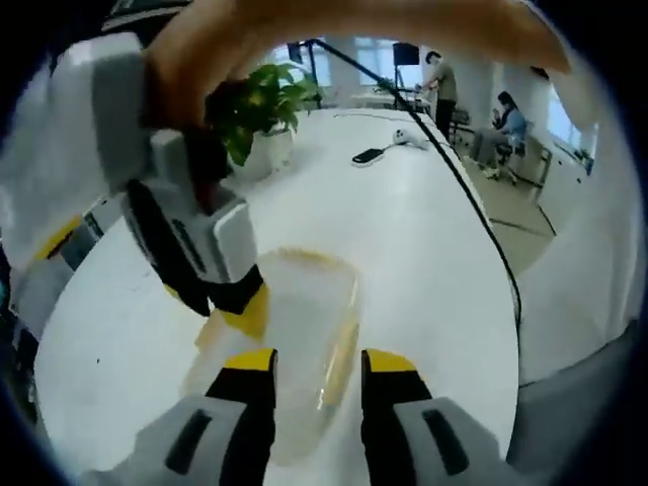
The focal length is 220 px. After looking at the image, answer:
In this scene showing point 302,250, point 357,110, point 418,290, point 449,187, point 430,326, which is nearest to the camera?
point 430,326

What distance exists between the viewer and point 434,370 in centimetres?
16.6

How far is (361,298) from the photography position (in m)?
0.243

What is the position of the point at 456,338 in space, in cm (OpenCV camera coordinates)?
(14.6, 9.5, 18.3)

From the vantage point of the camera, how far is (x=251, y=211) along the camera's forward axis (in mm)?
420

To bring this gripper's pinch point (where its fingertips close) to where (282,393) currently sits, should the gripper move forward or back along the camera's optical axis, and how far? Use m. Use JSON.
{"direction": "forward", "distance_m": 0.050}

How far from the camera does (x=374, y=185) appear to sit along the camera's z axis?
42.6cm

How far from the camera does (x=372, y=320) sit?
0.724 feet

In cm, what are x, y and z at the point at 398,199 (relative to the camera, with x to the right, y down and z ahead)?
(14.7, -9.7, 37.9)

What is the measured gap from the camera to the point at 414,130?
0.773 metres

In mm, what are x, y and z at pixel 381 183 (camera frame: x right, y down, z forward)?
(129, -144, 430)

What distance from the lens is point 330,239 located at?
323 mm

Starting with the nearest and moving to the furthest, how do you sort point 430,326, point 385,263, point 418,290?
point 430,326 → point 418,290 → point 385,263

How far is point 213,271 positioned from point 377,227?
28.5 centimetres

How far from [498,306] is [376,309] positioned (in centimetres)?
16.7

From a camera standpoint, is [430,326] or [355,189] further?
[355,189]

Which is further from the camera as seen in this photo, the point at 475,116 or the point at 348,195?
the point at 475,116

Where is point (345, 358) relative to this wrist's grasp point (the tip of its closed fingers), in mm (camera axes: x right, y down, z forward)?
(28, 57, 70)

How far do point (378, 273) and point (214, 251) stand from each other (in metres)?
0.223

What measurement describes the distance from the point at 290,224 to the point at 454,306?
284mm

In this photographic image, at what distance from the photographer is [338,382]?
0.582ft

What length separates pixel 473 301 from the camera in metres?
0.209

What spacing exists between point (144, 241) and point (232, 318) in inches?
2.81

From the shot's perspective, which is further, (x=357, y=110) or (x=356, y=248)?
(x=357, y=110)

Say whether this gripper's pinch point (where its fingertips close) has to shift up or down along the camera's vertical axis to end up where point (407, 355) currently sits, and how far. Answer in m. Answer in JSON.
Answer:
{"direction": "down", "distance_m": 0.055}

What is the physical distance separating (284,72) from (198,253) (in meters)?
0.504

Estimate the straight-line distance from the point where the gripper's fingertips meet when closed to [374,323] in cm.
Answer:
11.5
